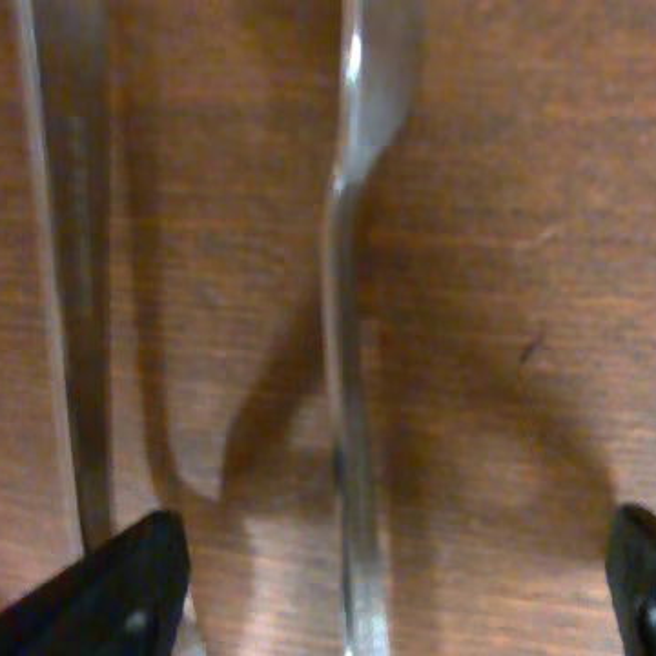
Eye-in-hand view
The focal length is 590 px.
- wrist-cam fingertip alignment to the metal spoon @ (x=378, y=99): 0.003 m to the left, 0.064 m up.
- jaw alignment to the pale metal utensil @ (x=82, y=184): 0.057 m to the left, 0.049 m up.
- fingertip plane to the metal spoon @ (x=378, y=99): 0.031 m.
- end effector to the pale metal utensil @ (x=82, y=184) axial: 0.036 m.
